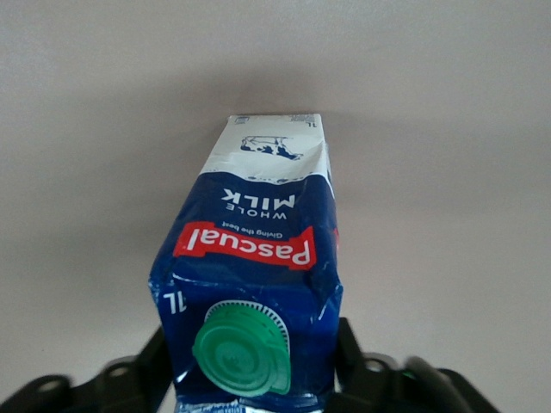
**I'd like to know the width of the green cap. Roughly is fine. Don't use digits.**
Three centimetres

